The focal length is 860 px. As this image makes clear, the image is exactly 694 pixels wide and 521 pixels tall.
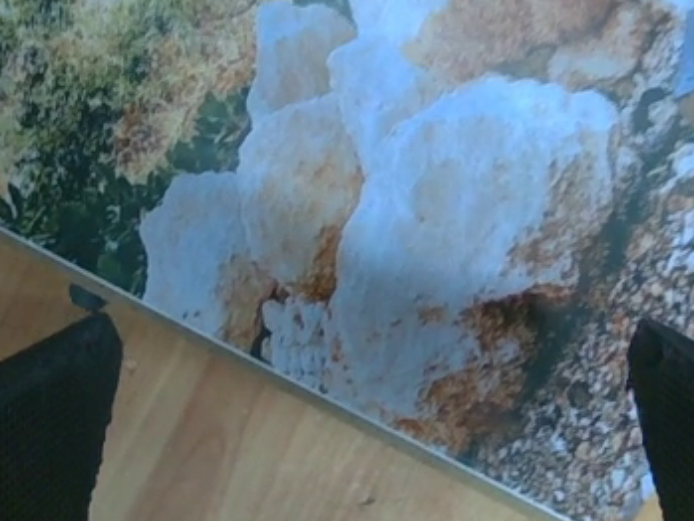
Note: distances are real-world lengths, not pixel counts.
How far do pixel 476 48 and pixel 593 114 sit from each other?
1.05 inches

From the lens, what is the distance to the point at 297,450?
167 millimetres

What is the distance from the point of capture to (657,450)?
0.437 feet

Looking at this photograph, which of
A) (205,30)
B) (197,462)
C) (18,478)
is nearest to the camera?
(18,478)

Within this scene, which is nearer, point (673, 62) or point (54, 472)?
point (54, 472)

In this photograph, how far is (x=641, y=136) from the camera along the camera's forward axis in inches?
6.42

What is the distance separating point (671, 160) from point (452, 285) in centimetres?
5.0

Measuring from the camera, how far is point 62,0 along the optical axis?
0.135m

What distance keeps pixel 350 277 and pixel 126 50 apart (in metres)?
0.055

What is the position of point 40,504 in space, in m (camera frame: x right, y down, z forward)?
(-0.041, 0.033, 0.119)

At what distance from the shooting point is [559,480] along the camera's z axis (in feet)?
0.579

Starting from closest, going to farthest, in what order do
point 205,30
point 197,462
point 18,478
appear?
point 18,478 < point 205,30 < point 197,462

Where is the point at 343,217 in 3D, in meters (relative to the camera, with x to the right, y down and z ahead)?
(-0.001, -0.008, 0.154)

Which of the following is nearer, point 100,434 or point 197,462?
point 100,434

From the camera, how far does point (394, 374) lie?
0.534 ft

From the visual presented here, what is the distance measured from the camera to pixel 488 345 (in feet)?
0.544

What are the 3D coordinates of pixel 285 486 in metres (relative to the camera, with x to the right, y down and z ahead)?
(-0.012, 0.043, 0.169)

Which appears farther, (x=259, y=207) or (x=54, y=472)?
(x=259, y=207)

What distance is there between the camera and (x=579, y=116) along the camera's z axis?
0.523ft

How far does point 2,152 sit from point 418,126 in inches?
2.75

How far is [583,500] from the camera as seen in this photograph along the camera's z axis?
17.9cm

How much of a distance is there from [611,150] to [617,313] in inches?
1.29

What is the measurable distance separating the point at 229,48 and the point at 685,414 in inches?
3.58
